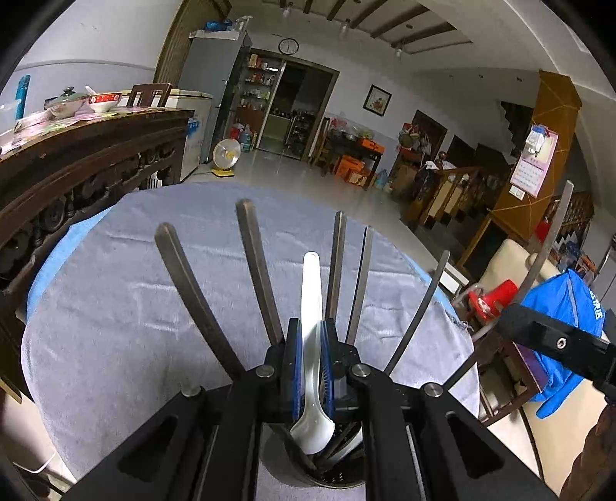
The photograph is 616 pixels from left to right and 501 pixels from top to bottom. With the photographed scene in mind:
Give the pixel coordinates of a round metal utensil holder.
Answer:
(308, 470)

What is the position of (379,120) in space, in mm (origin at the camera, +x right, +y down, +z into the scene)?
(1461, -2891, 3987)

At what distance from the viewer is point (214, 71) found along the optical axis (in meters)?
1.922

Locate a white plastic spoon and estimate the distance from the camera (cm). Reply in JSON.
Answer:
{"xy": [313, 293], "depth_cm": 12.4}

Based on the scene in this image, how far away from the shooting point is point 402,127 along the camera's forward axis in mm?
4058

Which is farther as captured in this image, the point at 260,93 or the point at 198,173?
the point at 260,93

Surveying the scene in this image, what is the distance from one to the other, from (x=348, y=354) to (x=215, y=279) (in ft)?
1.006

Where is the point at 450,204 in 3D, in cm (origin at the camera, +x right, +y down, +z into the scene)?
(208.9, -87.3, 290.8)

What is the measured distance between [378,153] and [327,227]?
3.833 metres

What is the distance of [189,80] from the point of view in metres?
1.918

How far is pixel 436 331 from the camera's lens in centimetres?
42.8

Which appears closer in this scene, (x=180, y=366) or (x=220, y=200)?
(x=180, y=366)

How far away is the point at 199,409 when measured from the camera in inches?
2.35

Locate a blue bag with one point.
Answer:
(562, 308)

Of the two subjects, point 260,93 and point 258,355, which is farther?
point 260,93

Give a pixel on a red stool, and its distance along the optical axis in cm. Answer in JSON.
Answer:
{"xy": [497, 297], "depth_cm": 129.5}

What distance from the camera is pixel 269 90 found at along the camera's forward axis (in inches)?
142.11

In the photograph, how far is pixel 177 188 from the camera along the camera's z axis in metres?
0.558

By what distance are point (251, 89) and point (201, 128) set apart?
7.830 feet

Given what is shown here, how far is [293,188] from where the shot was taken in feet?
9.515

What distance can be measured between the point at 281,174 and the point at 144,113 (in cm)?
301.7
